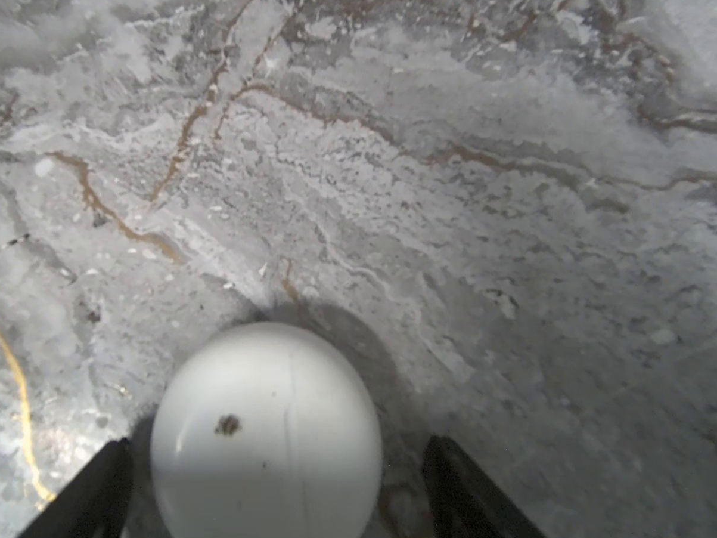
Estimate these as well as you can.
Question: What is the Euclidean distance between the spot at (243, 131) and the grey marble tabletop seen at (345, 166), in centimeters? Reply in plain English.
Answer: Straight-line distance, the spot at (243, 131) to the grey marble tabletop seen at (345, 166): 2.9 centimetres.

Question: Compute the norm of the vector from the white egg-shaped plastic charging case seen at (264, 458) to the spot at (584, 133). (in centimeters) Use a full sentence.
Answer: The white egg-shaped plastic charging case seen at (264, 458) and the spot at (584, 133) sit about 11.5 centimetres from each other.

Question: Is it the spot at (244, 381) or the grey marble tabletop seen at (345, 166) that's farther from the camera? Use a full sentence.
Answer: Between the grey marble tabletop seen at (345, 166) and the spot at (244, 381), the one that lies farther from the camera is the grey marble tabletop seen at (345, 166).

